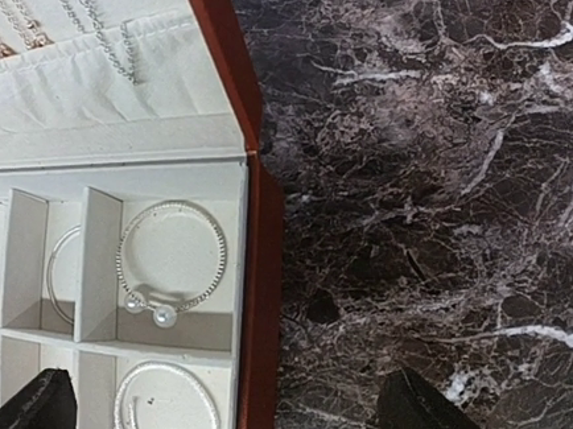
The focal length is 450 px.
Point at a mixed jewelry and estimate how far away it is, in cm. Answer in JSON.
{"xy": [165, 312], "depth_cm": 21.2}
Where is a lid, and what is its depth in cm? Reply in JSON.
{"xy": [57, 103], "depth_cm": 19.1}
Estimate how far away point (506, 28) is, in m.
0.22
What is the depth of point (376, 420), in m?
0.18
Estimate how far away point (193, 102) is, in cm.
18.3
